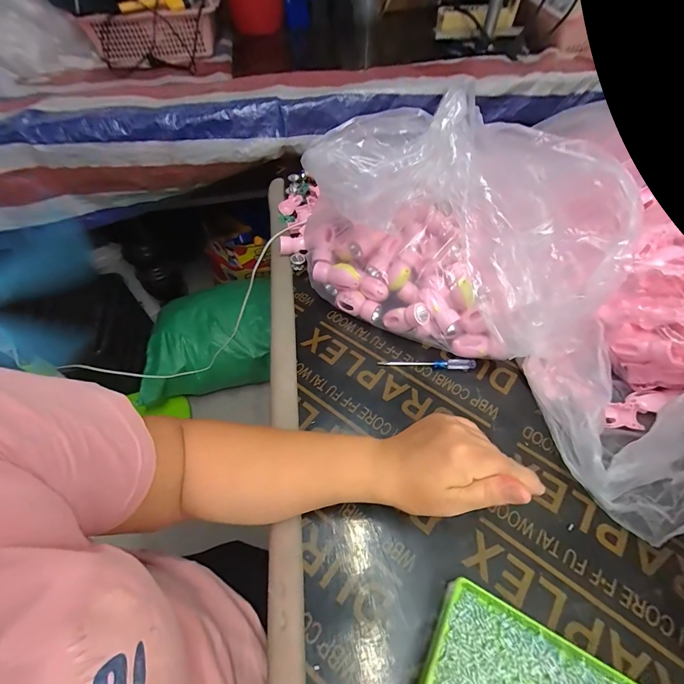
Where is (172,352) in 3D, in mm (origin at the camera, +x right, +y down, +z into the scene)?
(-506, 32, 1021)

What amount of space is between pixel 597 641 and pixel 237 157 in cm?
88.0

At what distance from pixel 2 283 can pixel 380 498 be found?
3.246ft

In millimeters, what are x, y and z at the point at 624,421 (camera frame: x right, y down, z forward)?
(333, 93, 404)

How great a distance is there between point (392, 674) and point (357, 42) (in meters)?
1.366

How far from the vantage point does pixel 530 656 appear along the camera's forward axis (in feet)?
0.931

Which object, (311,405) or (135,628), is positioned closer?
(135,628)

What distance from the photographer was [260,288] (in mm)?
1071

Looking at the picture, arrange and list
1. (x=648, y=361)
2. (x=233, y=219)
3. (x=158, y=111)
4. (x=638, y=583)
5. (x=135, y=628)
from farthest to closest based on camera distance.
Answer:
(x=233, y=219) > (x=158, y=111) > (x=648, y=361) > (x=638, y=583) > (x=135, y=628)

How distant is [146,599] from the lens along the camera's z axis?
21.3 centimetres

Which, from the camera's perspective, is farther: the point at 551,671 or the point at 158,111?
the point at 158,111

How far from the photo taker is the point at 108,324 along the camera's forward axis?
1.095 metres

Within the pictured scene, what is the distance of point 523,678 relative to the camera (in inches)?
10.90

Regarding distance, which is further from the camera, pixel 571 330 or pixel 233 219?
pixel 233 219

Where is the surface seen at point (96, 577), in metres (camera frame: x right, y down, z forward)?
(-0.137, 0.131, 0.191)

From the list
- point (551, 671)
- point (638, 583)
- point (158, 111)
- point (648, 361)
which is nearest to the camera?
point (551, 671)

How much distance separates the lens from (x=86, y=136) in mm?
659

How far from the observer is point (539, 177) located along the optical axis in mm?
365

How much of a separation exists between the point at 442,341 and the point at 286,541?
0.307m

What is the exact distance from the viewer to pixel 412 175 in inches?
14.06

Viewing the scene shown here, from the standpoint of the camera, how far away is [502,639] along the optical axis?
0.291 meters

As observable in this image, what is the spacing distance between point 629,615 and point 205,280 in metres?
1.308

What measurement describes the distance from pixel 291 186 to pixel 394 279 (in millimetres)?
330
